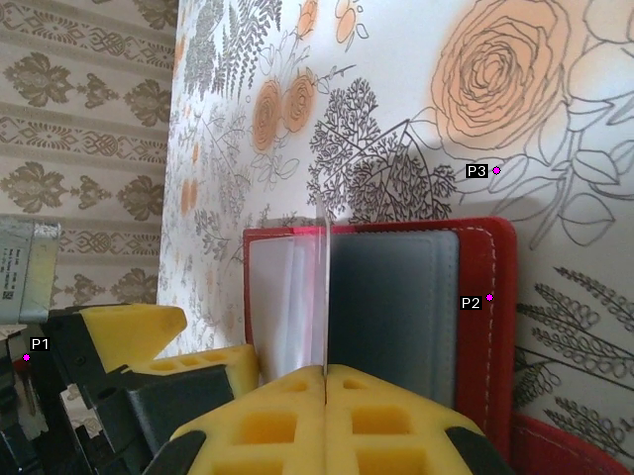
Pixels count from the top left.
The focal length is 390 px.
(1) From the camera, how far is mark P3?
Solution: 8.9 cm
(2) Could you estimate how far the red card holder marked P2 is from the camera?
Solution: 7.5 cm
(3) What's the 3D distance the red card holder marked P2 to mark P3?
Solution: 3.2 cm
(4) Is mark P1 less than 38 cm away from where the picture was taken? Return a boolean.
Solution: True
